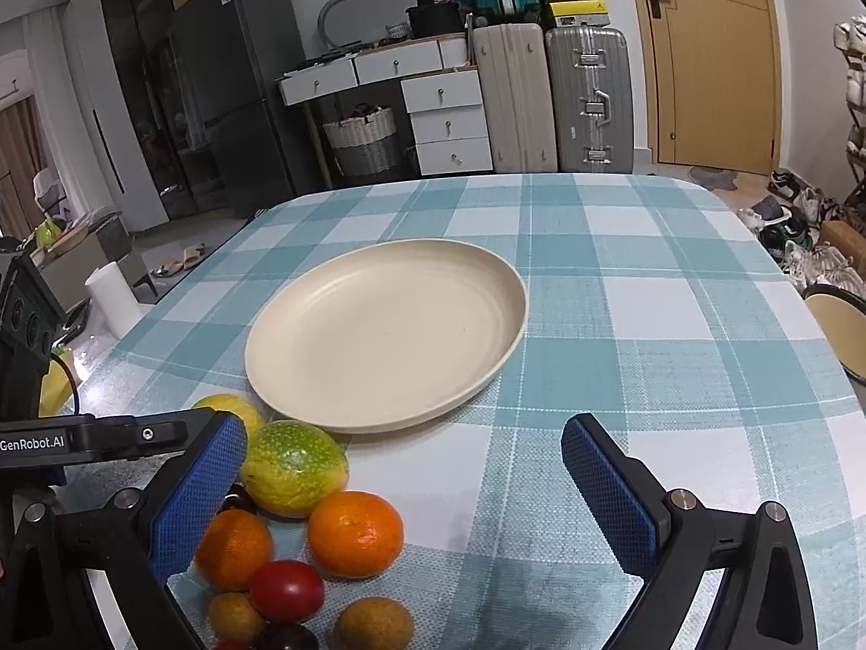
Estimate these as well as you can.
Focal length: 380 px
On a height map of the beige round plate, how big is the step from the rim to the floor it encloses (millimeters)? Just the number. 23
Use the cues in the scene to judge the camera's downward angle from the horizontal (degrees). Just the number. 38
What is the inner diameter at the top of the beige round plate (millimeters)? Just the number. 191
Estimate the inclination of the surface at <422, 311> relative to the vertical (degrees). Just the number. 89
